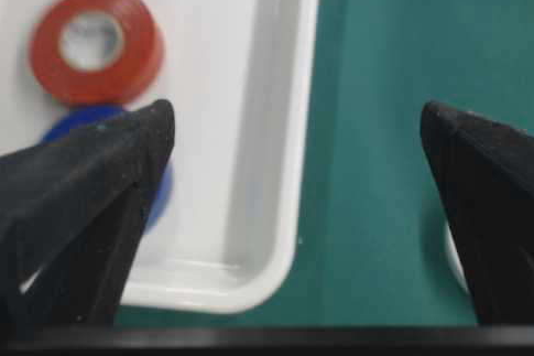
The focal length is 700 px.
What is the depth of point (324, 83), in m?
0.39
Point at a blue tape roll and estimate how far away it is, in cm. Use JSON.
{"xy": [84, 116], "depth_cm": 37.1}
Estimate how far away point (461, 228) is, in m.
0.14
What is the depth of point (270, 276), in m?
0.31
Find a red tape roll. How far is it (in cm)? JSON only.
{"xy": [96, 50], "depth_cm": 39.5}
